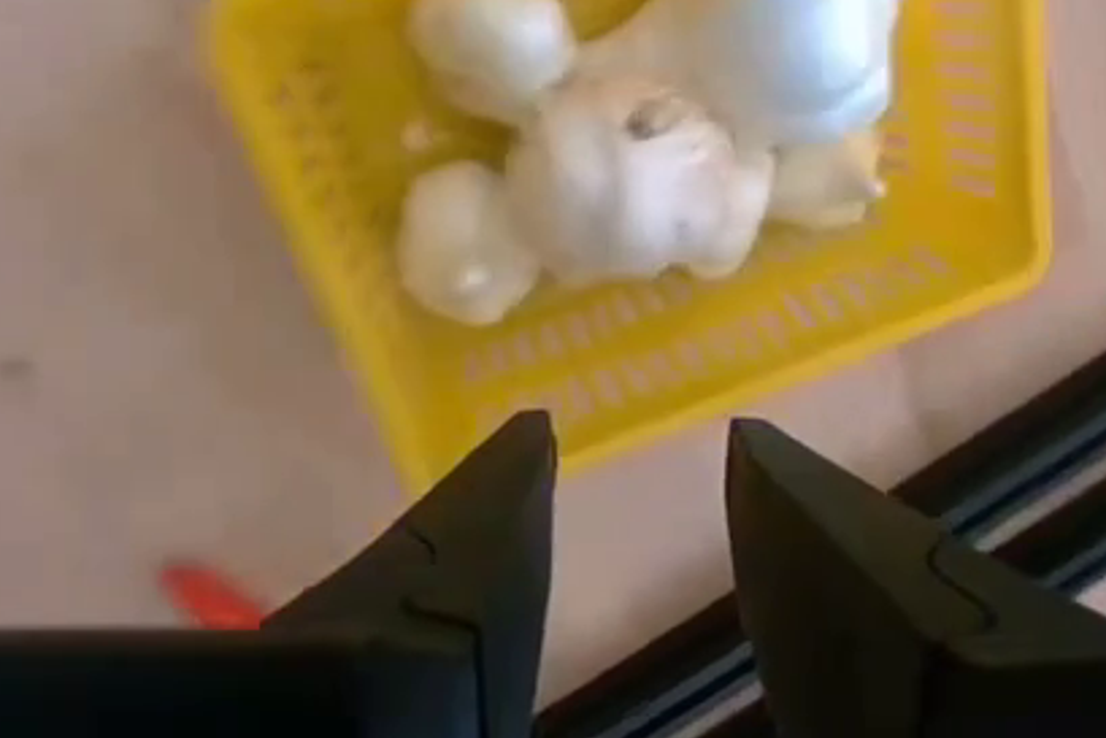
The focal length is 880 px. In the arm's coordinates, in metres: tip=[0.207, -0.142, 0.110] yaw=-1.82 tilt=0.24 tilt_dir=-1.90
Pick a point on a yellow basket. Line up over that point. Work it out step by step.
Yellow basket: pixel (969, 239)
Where the gripper would land: (522, 242)
Offset right in the picture ≈ 0.111 m
Offset up in the picture ≈ -0.008 m
Picture right, in the arm's axes = (cos(yaw), sin(yaw)) = (cos(-1.82), sin(-1.82)) = (-0.247, -0.969)
Picture up, in the arm's axes = (-sin(yaw), cos(yaw)) = (0.969, -0.247)
Move = offset right × picture right + offset up × picture up = 0.111 × (-0.247, -0.969) + (-0.008) × (0.969, -0.247) = (-0.035, -0.106) m
New position = tip + move = (0.207, -0.142) + (-0.035, -0.106) = (0.172, -0.248) m
Length of the move = √((-0.035)² + (-0.106)²) = 0.112 m
Lined up before moving (within 0.02 m)? 0.112 ≥ 0.02, so no
